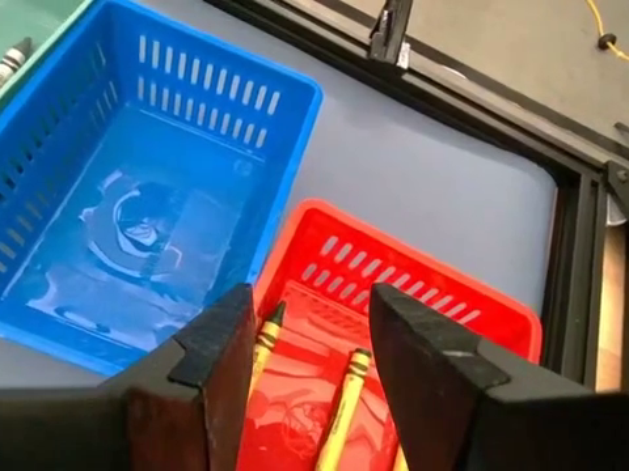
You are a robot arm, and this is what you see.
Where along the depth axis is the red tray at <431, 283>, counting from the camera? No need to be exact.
188 millimeters
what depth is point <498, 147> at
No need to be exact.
303 millimeters
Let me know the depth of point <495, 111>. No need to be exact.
299 millimeters
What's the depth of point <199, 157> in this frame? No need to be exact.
229 millimeters
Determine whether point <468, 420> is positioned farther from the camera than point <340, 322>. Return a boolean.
False
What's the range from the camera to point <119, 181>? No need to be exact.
211 millimeters
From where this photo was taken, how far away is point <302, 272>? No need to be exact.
208 millimeters
